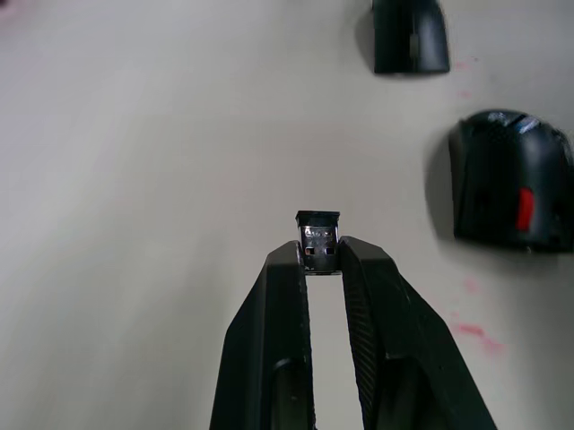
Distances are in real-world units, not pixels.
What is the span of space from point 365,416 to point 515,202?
157 mm

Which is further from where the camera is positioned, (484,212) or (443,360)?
(484,212)

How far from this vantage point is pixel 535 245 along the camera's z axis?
0.178m

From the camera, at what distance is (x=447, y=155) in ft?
0.718

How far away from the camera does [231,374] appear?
0.196 feet

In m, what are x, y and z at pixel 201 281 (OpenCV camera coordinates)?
(-0.045, 0.035, 0.184)

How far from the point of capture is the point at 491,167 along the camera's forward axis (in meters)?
0.191

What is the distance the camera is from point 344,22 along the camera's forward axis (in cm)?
29.9

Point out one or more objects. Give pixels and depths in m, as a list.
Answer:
- receiver [317,243]: 0.101 m

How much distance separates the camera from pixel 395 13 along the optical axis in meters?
0.272

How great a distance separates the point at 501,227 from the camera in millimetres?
181

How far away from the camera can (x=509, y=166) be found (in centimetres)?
18.7

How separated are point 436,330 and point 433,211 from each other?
147 mm

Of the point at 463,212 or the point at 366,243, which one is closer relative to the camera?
the point at 366,243

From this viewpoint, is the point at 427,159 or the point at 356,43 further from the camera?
the point at 356,43

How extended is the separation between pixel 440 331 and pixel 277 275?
0.033 m

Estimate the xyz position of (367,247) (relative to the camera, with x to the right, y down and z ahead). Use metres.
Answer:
(0.020, 0.008, 0.087)

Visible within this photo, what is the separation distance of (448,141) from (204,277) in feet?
0.562
